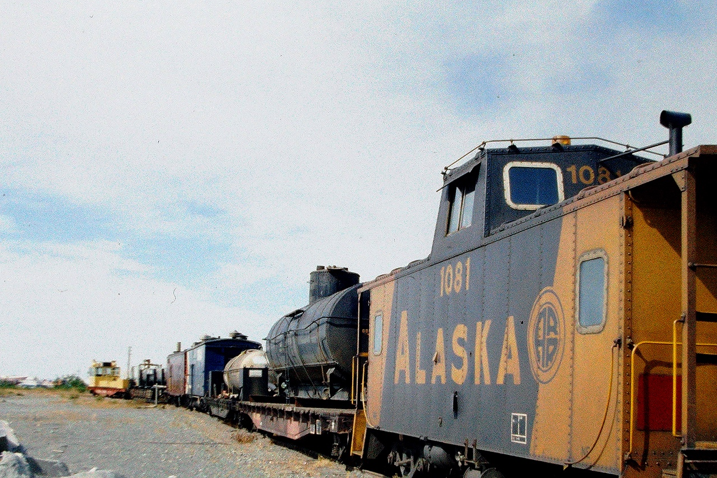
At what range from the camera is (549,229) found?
25.2ft

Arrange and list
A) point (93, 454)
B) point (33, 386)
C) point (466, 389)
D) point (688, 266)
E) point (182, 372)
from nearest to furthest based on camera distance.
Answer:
point (688, 266)
point (466, 389)
point (93, 454)
point (182, 372)
point (33, 386)

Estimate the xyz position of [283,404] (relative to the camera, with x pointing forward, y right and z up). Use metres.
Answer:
(18.84, -1.87, -4.12)

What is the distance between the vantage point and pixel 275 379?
833 inches

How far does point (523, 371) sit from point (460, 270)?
221 cm

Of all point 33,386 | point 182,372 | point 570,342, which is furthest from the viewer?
point 33,386

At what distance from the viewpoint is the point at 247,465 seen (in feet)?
45.8

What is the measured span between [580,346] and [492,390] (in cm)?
181

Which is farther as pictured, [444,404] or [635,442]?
[444,404]

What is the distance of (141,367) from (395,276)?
1774 inches

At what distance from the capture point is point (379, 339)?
42.3 feet

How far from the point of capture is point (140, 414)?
3314 centimetres

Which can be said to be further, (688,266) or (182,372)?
(182,372)

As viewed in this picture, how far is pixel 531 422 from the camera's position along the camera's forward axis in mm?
7497

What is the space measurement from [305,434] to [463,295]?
8158mm

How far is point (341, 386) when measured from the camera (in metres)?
15.8

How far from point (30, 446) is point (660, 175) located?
15243mm

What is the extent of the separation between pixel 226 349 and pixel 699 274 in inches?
1059

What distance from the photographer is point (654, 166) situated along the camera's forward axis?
19.9 ft

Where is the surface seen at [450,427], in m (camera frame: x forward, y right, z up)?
(9.40, 1.17, -2.37)

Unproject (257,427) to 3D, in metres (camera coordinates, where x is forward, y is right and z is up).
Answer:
(20.88, -2.79, -5.21)

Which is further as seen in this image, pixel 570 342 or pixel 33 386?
pixel 33 386

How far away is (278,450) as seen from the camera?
1781 cm
